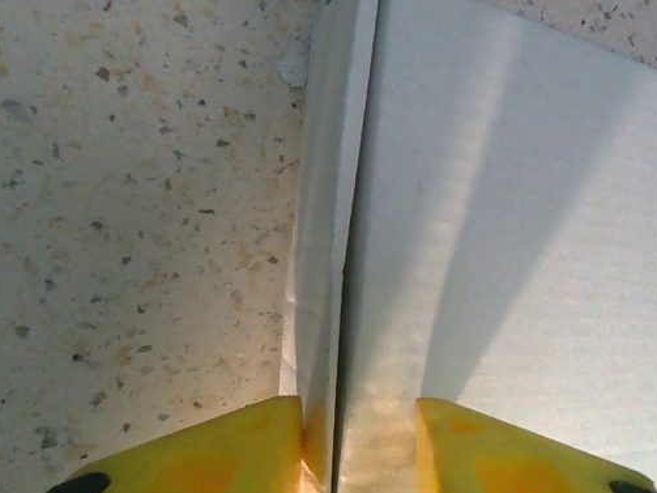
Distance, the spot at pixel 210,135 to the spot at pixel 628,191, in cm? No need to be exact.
That's roughly 10 cm.
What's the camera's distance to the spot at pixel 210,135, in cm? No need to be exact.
It's roughly 11 cm from the lens.
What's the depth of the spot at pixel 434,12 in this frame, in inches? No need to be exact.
Its depth is about 4 in.
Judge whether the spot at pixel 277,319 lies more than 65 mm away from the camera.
yes
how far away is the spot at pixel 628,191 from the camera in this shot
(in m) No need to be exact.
I'd say 0.12 m.
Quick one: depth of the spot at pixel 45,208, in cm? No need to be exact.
10 cm from the camera.
